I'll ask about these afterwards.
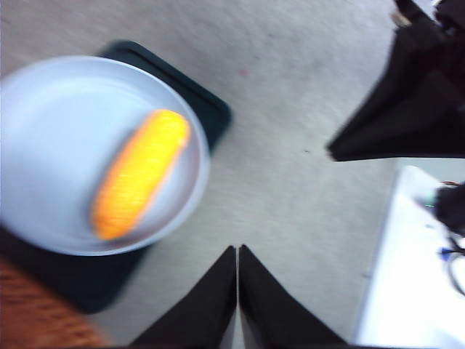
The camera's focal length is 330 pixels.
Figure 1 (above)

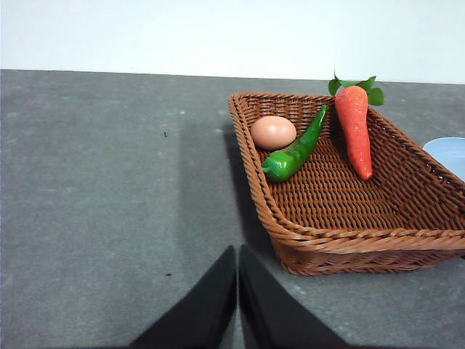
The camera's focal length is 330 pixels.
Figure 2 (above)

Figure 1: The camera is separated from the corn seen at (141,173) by 297 mm.
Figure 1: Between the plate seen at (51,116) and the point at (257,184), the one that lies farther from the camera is the point at (257,184).
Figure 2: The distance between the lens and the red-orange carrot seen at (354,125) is 415 mm.
